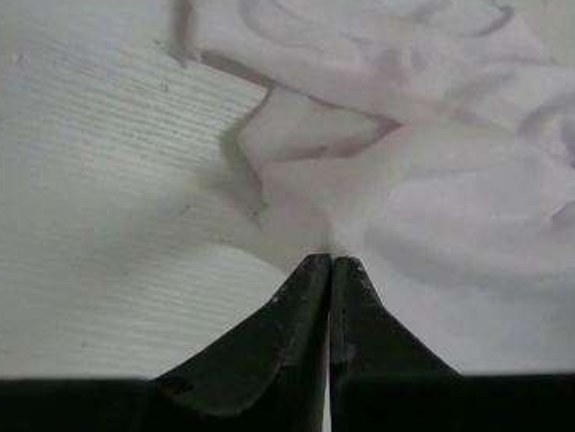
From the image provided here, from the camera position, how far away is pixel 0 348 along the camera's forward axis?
0.685ft

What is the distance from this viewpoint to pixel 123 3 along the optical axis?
227mm

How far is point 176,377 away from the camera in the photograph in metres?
0.080

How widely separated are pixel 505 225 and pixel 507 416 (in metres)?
0.273

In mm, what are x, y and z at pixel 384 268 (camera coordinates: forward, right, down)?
(277, 44, 23)

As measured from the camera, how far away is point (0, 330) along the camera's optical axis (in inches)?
8.21

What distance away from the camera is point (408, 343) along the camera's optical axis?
89 millimetres

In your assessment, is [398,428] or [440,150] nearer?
[398,428]

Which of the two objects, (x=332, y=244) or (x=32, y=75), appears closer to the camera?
(x=32, y=75)

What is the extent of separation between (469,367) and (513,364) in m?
0.035

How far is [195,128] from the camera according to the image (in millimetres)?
241

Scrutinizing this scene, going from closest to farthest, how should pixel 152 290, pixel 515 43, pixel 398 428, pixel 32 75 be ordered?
pixel 398 428, pixel 32 75, pixel 152 290, pixel 515 43

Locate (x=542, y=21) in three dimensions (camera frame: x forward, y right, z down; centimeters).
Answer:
(34.7, 14.9, -11.4)

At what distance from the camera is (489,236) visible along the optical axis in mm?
285

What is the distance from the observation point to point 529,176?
28.6 centimetres

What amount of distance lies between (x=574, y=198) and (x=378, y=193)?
0.390ft

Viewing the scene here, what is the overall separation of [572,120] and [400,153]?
11.9cm

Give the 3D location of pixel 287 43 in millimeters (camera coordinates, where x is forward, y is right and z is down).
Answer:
(255, 0, -71)

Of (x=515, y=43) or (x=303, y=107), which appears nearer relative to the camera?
(x=303, y=107)

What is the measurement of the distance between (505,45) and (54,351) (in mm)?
255

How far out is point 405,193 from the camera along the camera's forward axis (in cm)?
26.2

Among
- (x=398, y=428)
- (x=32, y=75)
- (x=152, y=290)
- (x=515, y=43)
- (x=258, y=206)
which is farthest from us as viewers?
(x=515, y=43)

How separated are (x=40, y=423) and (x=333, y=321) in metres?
0.072
